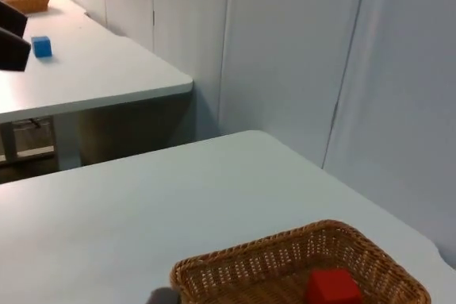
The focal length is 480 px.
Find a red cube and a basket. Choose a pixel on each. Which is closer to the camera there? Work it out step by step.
Red cube: at (333, 294), depth ≈ 59.0 cm
Basket: at (242, 291), depth ≈ 65.8 cm
Comparison: 59.0 < 65.8
Answer: red cube
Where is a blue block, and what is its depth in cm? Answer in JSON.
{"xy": [40, 43], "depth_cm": 141.8}
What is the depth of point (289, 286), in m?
0.673
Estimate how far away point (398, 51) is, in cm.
76.9
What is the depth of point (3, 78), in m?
1.281
